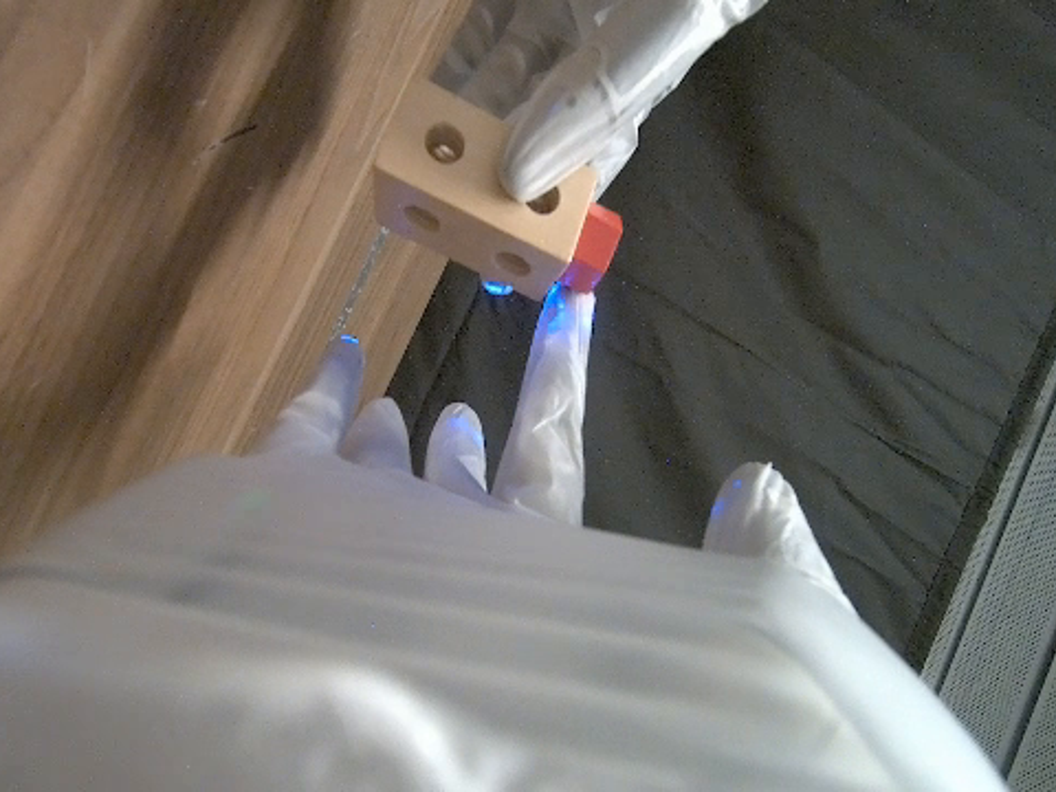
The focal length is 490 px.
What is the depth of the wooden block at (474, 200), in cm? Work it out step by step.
Physical span ≈ 3.4 cm
Edge pixels: (447, 253), (505, 142)
Span in pixels = √((505 - 447)² + (253 - 142)²) = 125 px
Depth = focal length × physical span / span in pixels = 490 × 3.4 / 125 = 13.3 cm
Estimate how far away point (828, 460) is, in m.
0.67
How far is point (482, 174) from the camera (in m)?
0.13
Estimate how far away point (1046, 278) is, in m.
0.70
